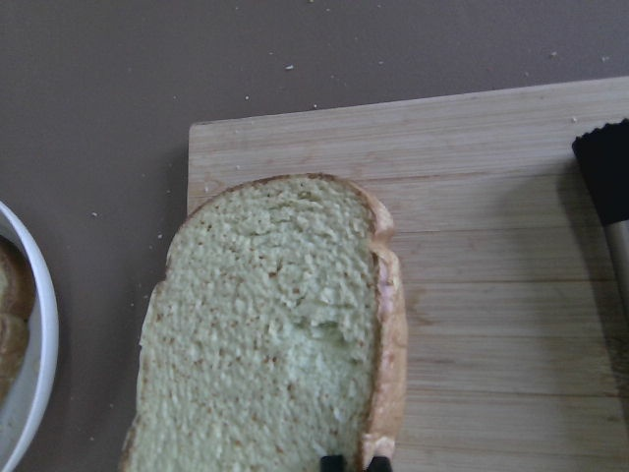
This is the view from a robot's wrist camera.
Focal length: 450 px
What depth does the camera see the point at (x=215, y=458) at?
A: 161 mm
B: 88 mm
Answer: A
Tell me the distance from the camera to the point at (x=138, y=19).
A: 495 mm
B: 281 mm
C: 160 mm
Answer: B
checking depth order, the point at (x=339, y=37) or the point at (x=546, y=223) nearer the camera?
A: the point at (x=339, y=37)
B: the point at (x=546, y=223)
Answer: B
depth of the point at (x=498, y=96)
A: 205 mm
B: 293 mm
C: 418 mm
D: 596 mm
Answer: A
checking depth order, the point at (x=174, y=32) or the point at (x=425, y=117) nearer the camera?
A: the point at (x=174, y=32)
B: the point at (x=425, y=117)
Answer: B
Taking depth into account, what's the distance between the point at (x=425, y=117) and the point at (x=339, y=37)?
A: 73 mm
B: 135 mm
Answer: A
Taking depth into account, what's the distance between the point at (x=138, y=19) and the point at (x=546, y=223)?
A: 156 mm
B: 260 mm
Answer: B
